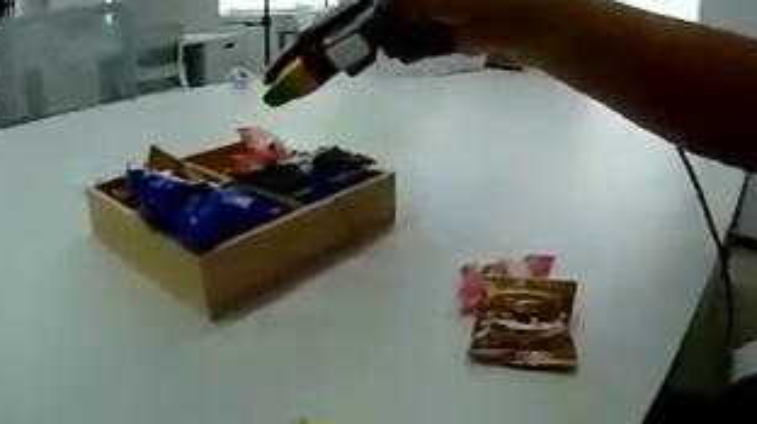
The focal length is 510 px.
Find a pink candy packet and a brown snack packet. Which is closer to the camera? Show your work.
Pink candy packet: at (534, 265), depth ~ 34.3 cm
Brown snack packet: at (527, 313), depth ~ 30.4 cm
Depths: 30.4 < 34.3
Closer: brown snack packet
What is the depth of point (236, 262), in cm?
30.5
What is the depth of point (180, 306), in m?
0.305
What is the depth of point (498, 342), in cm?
28.5
